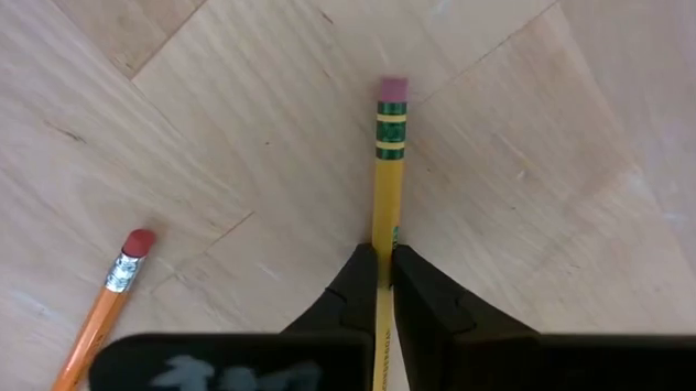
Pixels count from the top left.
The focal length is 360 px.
**The spot at pixel 423,275 and the yellow pencil seen at 387,163: distance, in centimeters? Round it.**
3cm

**How far into the scene is the yellow pencil seen at 387,163, counting from the camera, in centimeters? Round it.**
9cm

**For the spot at pixel 423,275 and the spot at pixel 2,319, which is farther from the camera?**
The spot at pixel 2,319

**Guess how far the spot at pixel 98,80 is from the lens. Answer in centimeters. Round it.**
9cm

**Distance from camera to the spot at pixel 359,44: does it exceed 12cm?**
Nope

**What's the distance to the spot at pixel 629,177 from the camera position, in centimeters? Round it.**
10cm

